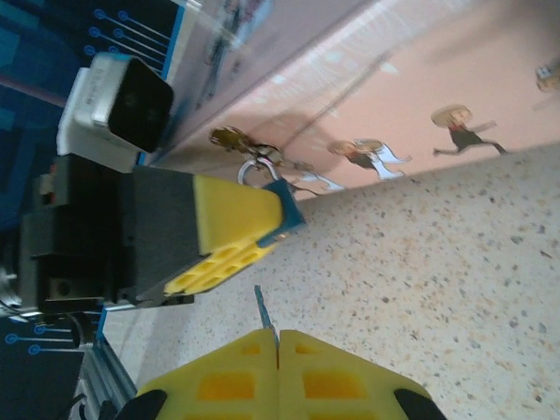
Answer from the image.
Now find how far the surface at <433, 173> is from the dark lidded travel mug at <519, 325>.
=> not in this picture
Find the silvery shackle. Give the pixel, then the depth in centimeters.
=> <253, 169>, 18.1 cm
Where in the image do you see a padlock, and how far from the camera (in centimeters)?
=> <288, 219>, 16.3 cm
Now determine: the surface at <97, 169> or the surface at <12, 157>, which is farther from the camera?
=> the surface at <12, 157>
